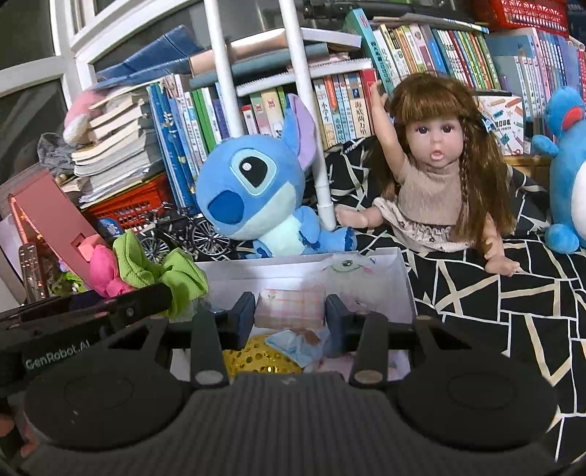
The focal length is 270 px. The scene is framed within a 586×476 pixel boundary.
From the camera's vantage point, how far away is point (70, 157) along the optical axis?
462 mm

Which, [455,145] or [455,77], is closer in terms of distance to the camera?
[455,145]

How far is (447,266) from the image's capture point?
11.47 inches

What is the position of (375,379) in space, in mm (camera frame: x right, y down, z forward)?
(22, 37, 61)

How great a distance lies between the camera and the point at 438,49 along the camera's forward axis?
317 millimetres

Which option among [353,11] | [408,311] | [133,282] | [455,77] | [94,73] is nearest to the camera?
[133,282]

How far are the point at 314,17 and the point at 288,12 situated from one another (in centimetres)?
11.8

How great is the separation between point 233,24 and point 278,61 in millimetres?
346

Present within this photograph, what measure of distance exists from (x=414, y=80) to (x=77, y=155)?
1.848 feet

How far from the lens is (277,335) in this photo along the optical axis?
0.21 meters

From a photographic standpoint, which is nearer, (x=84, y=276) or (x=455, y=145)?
(x=455, y=145)

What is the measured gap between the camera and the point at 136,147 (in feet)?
1.23

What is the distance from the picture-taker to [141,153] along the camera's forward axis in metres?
0.38

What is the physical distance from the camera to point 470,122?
23.5 cm

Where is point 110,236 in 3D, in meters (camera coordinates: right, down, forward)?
(-0.377, 0.003, 0.488)

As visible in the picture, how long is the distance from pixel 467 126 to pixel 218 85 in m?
0.35

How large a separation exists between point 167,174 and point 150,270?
1.014ft

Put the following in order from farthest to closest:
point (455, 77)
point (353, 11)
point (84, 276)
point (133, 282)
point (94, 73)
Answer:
point (94, 73) → point (84, 276) → point (455, 77) → point (353, 11) → point (133, 282)

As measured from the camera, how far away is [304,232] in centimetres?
32.2

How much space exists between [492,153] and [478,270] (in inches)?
5.50

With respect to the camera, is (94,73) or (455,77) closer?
(455,77)

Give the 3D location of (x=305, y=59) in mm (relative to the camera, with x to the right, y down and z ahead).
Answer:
(21, -234, 311)

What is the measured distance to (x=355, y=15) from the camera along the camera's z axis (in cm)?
29.6
